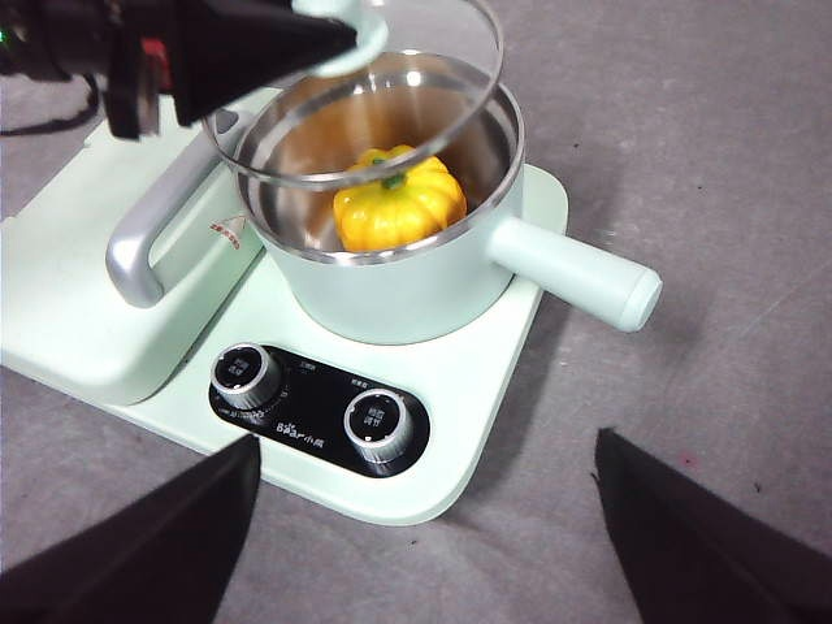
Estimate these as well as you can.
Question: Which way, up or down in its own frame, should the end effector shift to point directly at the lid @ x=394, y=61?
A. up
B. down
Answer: A. up

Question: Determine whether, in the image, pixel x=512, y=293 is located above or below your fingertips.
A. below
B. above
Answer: B. above

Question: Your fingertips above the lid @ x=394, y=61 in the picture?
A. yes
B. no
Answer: B. no

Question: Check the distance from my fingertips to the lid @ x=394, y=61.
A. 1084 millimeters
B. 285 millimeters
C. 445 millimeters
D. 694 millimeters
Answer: B. 285 millimeters

